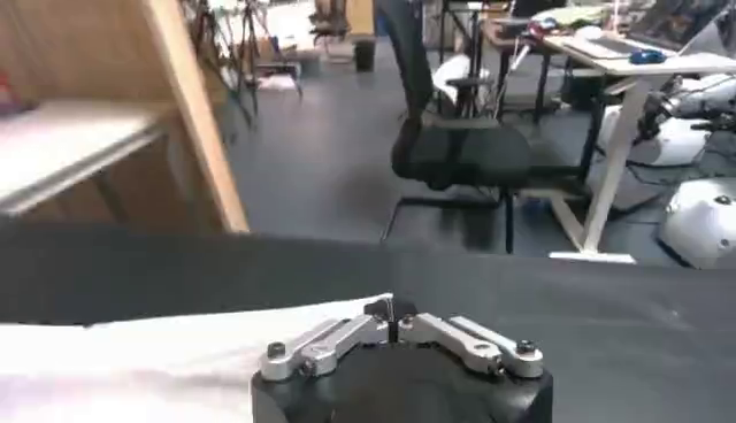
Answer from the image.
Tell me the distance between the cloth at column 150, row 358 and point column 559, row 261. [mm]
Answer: About 412 mm.
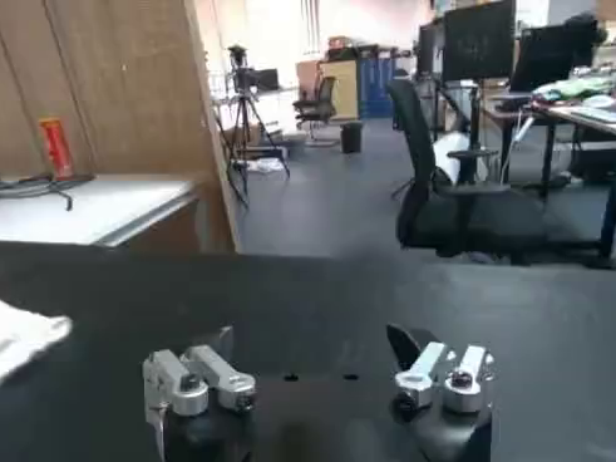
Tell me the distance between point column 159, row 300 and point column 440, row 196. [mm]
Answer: About 1280 mm.
